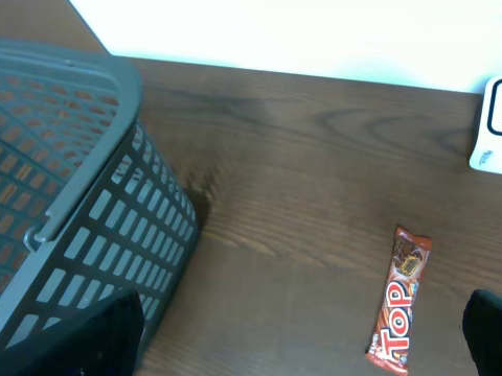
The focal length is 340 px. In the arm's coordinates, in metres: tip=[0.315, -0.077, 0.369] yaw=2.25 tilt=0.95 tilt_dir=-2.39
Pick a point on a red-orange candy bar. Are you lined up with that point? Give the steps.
Red-orange candy bar: at (389, 344)
Spot straight below the gripper: (327, 355)
Offset right in the image: about 0.075 m
Offset up in the image: about 0.012 m
Image right, in the arm's axes = (cos(yaw), sin(yaw)) = (cos(2.25), sin(2.25)) = (-0.628, 0.778)
Image up, in the arm's axes = (-sin(yaw), cos(yaw)) = (-0.778, -0.628)
Move = offset right * image right + offset up * image up = 0.075 * (-0.628, 0.778) + 0.012 * (-0.778, -0.628) = (-0.056, 0.051) m
Target = tip + move = (0.315, -0.077) + (-0.056, 0.051) = (0.259, -0.026) m
Length of the move = sqrt((-0.056)^2 + 0.051^2) = 0.076 m
Lined up (within 0.02 m)? 0.076 >= 0.02, so no
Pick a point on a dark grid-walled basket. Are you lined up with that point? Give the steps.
Dark grid-walled basket: at (81, 229)
Spot straight below the gripper: (327, 355)
Offset right in the image: about -0.195 m
Offset up in the image: about 0.084 m
Image right, in the arm's axes = (cos(yaw), sin(yaw)) = (cos(2.25), sin(2.25)) = (-0.628, 0.778)
Image up, in the arm's axes = (-sin(yaw), cos(yaw)) = (-0.778, -0.628)
Move = offset right * image right + offset up * image up = -0.195 * (-0.628, 0.778) + 0.084 * (-0.778, -0.628) = (0.057, -0.204) m
Target = tip + move = (0.315, -0.077) + (0.057, -0.204) = (0.372, -0.281) m
Length of the move = sqrt(0.057^2 + (-0.204)^2) = 0.212 m
Lined up (within 0.02 m)? 0.212 >= 0.02, so no
